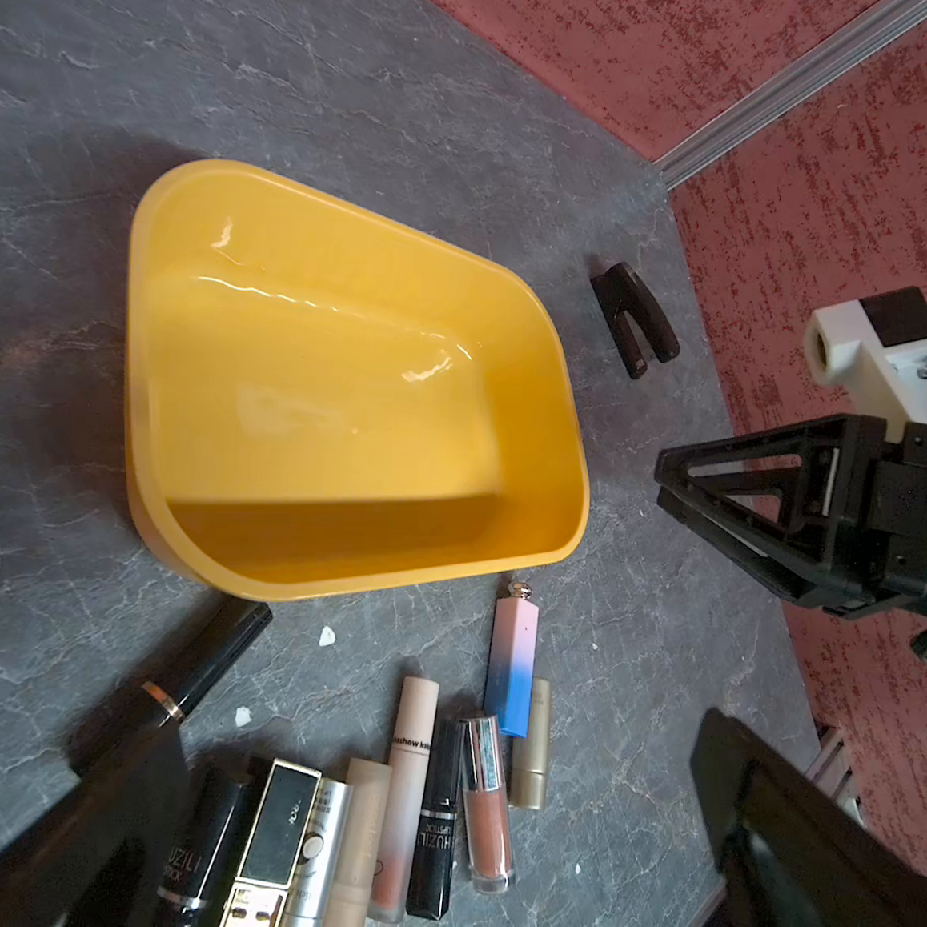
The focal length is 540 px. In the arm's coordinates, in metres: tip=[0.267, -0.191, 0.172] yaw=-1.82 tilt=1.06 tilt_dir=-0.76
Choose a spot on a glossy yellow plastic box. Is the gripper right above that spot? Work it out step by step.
Glossy yellow plastic box: at (351, 424)
Going straight down, the gripper lands at: (164, 713)
Gap right in the image ≈ 0.070 m
Gap up in the image ≈ 0.133 m
Image right, in the arm's axes = (cos(yaw), sin(yaw)) = (cos(-1.82), sin(-1.82)) = (-0.247, -0.969)
Image up, in the arm's axes = (-sin(yaw), cos(yaw)) = (0.969, -0.247)
Move = gap right × image right + gap up × image up = 0.070 × (-0.247, -0.969) + 0.133 × (0.969, -0.247) = (0.112, -0.101) m
Target = tip + move = (0.267, -0.191) + (0.112, -0.101) = (0.379, -0.292) m
Length of the move = √(0.112² + (-0.101)²) = 0.151 m
Lined up (within 0.02 m)? 0.151 ≥ 0.02, so no
